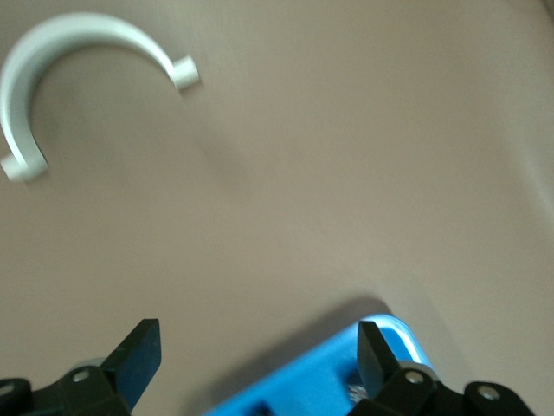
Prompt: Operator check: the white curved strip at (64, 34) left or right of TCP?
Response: Left

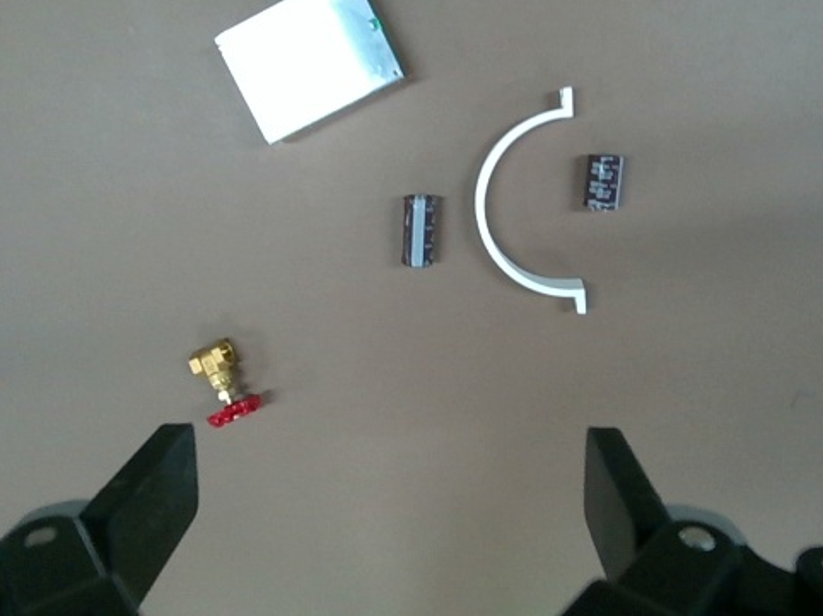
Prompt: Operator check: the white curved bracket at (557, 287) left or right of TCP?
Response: Right

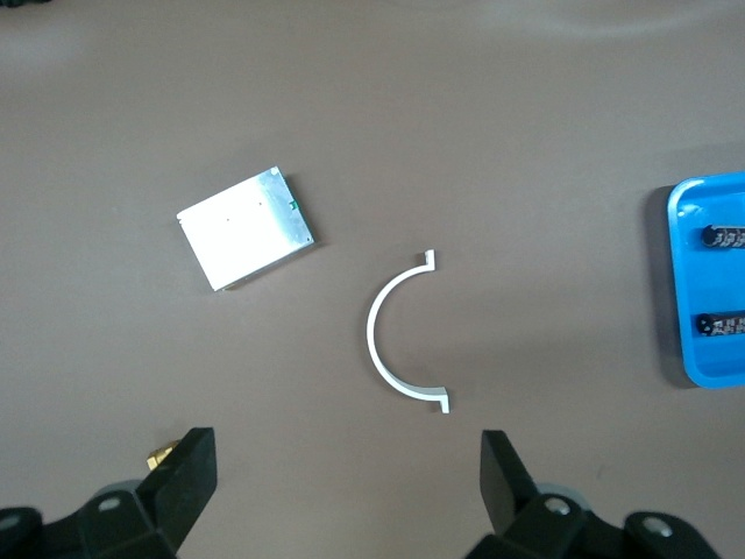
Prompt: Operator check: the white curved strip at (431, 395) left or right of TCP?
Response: Right

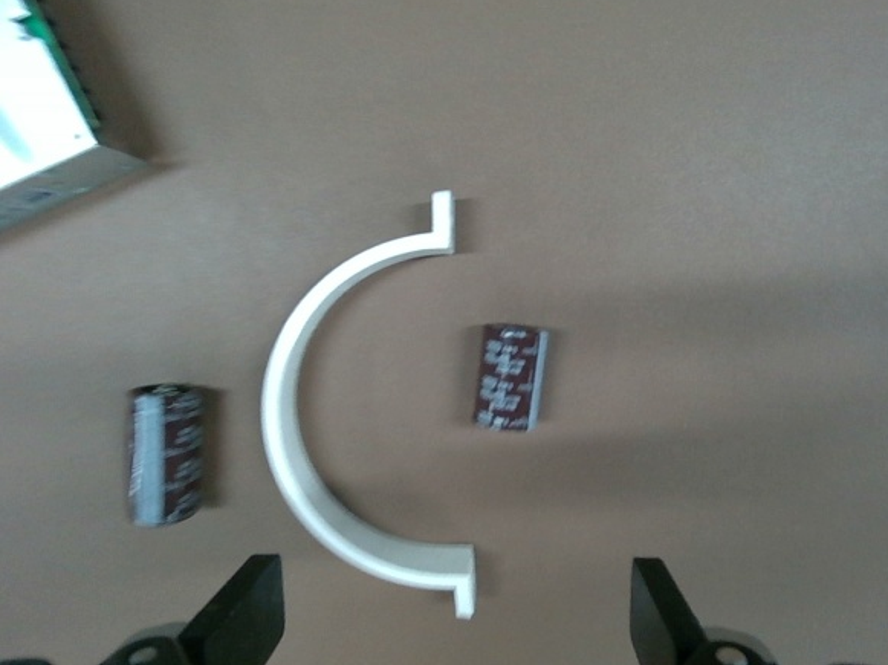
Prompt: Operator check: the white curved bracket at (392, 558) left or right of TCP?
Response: Left

